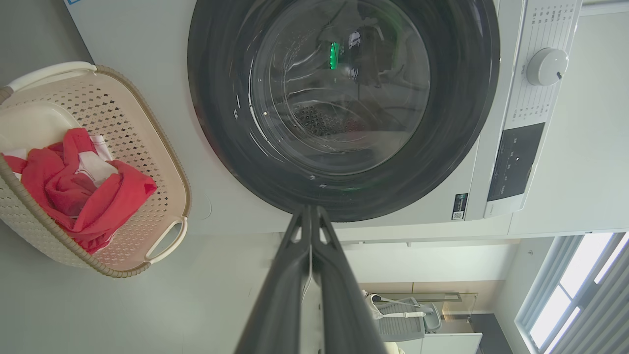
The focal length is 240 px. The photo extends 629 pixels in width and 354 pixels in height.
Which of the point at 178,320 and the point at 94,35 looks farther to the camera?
the point at 178,320

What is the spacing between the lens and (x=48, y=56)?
1.167ft

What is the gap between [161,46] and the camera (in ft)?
1.238

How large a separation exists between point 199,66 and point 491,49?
0.409 metres

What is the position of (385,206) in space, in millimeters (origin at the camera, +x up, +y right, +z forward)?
(-60, 129, 436)

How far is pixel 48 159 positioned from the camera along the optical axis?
301mm

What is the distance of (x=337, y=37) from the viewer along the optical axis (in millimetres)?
382

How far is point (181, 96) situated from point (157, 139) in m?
0.084

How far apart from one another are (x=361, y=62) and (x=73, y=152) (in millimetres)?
465

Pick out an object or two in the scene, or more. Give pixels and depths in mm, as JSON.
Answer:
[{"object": "cream basket", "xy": [123, 148], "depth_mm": 414}, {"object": "red clothes", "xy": [78, 187], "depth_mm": 307}]

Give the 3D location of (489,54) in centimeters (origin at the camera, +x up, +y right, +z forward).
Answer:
(15.8, 23.5, 31.3)

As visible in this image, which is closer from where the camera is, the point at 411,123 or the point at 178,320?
the point at 411,123

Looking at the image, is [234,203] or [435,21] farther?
[234,203]

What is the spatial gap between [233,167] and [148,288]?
0.345 metres

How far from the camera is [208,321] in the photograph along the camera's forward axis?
70.5cm

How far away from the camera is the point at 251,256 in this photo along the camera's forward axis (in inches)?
40.79

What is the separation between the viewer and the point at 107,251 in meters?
0.369

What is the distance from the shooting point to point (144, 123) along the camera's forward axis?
15.57 inches
